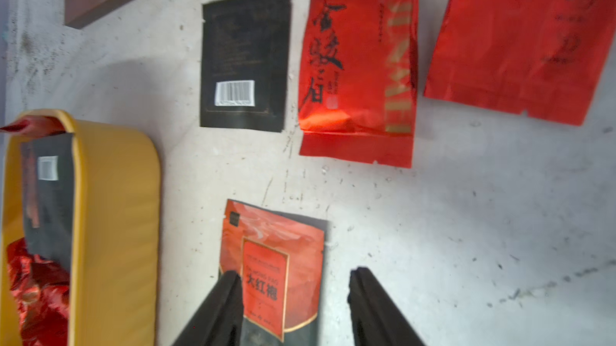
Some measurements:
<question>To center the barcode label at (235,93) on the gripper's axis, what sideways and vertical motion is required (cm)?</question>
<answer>4.2 centimetres to the left, 3.1 centimetres up</answer>
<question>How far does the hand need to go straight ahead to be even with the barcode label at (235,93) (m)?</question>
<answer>approximately 0.112 metres</answer>
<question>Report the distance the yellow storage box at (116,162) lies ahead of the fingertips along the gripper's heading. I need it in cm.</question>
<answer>approximately 9.6 centimetres</answer>
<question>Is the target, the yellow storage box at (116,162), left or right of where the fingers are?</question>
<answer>left</answer>
